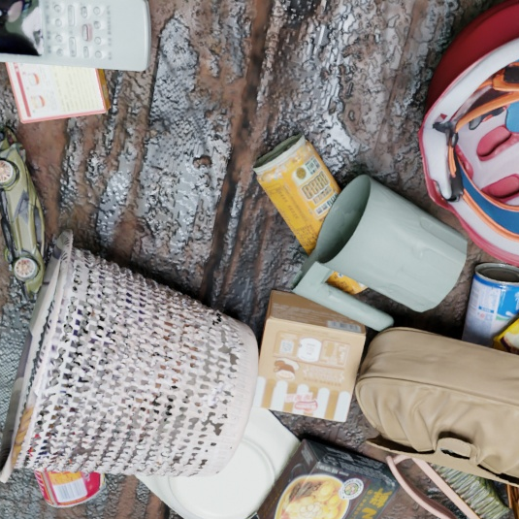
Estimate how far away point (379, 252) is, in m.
0.726
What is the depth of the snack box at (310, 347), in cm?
85.8
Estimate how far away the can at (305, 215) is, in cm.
80.8
